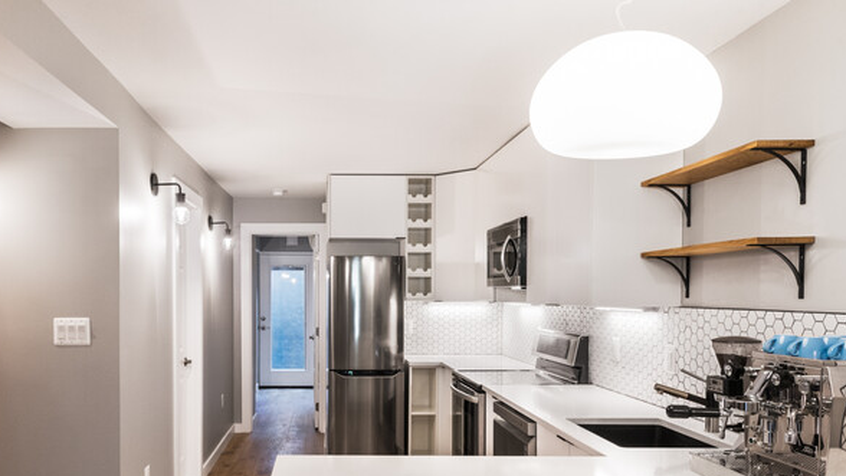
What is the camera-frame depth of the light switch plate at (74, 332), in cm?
267.4
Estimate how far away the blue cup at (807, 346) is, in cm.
139.4
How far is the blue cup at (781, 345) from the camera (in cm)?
146.0
